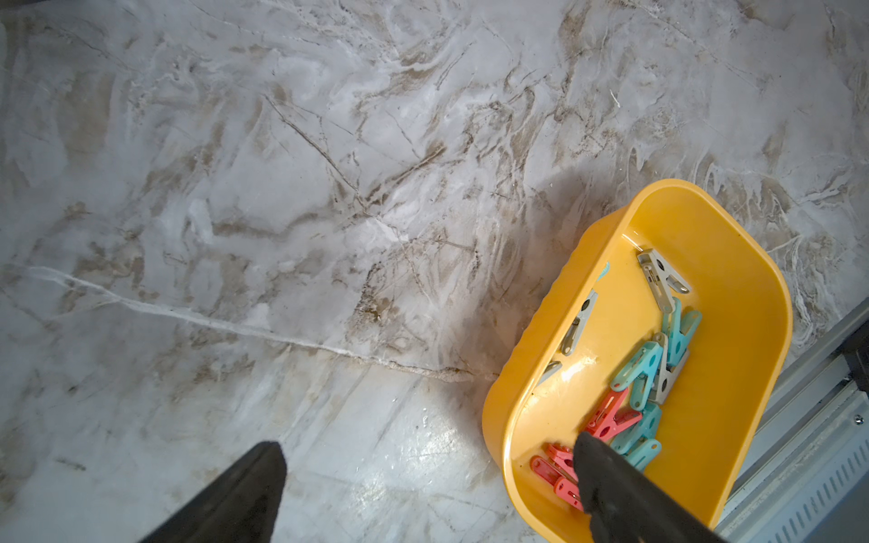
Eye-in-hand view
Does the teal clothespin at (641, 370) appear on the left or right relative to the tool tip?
Right!
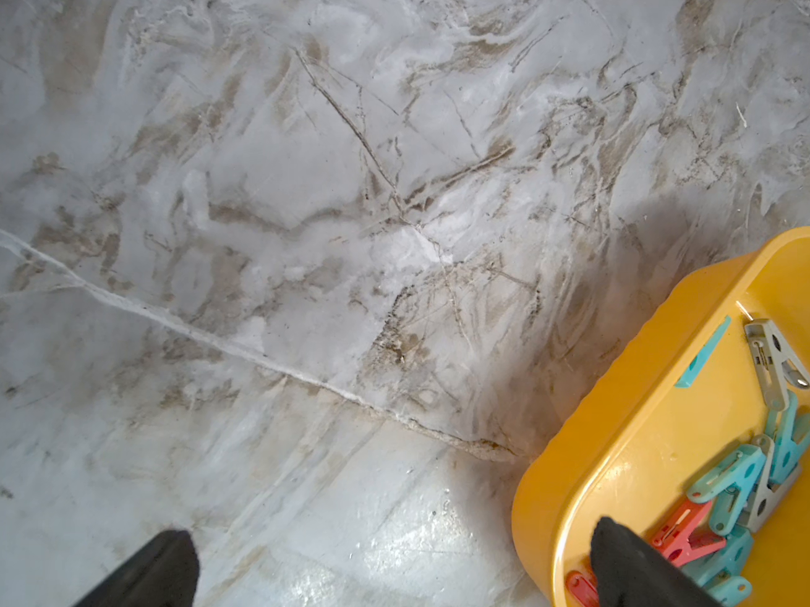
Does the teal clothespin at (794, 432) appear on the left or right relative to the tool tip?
Right!
